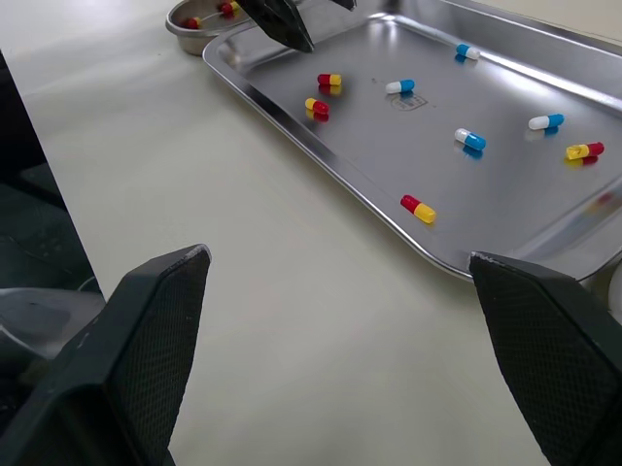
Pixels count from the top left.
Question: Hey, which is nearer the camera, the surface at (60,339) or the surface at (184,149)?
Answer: The surface at (184,149) is nearer the lens.

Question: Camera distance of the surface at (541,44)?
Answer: It's roughly 10.4 in from the lens.

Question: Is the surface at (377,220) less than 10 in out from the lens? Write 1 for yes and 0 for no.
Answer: 1

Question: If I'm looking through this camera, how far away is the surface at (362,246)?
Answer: It's about 7.3 in away.

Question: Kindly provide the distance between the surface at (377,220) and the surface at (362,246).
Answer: approx 0.7 in

